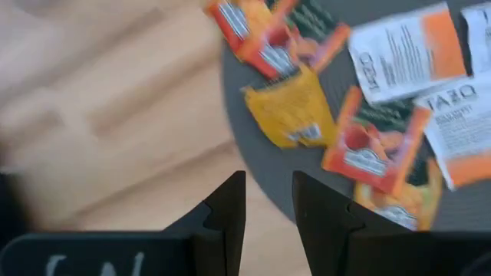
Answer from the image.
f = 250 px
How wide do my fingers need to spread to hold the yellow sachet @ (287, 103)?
Roughly 6.0 centimeters
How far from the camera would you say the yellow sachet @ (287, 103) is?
Roughly 20.9 centimeters
